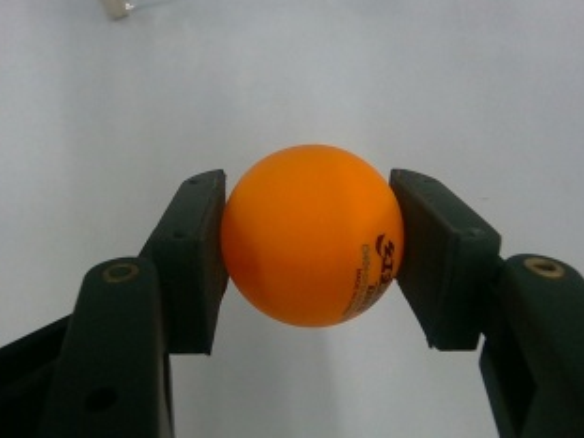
> Can I get the width of the orange ball?
41 millimetres
